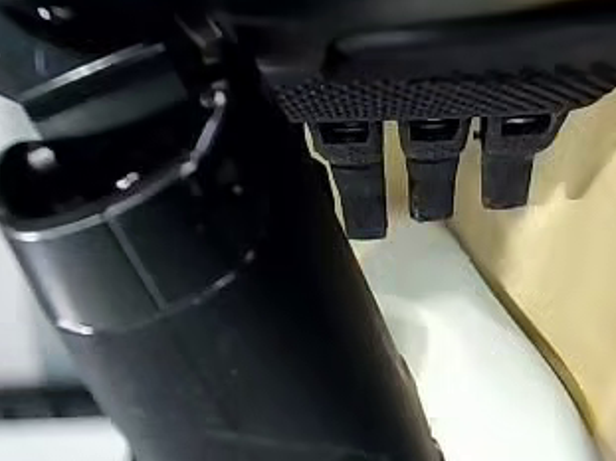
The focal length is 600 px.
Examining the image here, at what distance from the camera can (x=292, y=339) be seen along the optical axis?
0.06 m

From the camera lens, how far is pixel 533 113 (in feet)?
0.25

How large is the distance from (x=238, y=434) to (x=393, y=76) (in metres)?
0.04

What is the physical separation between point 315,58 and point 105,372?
3.7 cm

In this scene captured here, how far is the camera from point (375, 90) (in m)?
0.07

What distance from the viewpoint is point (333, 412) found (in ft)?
0.22

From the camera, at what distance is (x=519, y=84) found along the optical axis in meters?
0.07

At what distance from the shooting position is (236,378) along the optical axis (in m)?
0.06

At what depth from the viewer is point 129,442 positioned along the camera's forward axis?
0.224 ft

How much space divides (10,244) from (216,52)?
2.5cm

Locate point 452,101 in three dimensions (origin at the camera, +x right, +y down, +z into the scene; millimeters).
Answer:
(17, -15, 70)

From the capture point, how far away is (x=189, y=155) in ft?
0.18

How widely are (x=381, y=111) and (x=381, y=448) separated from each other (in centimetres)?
4.1

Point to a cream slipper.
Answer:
(504, 460)

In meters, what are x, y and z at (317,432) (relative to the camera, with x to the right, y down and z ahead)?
(0.001, 0.023, 0.066)
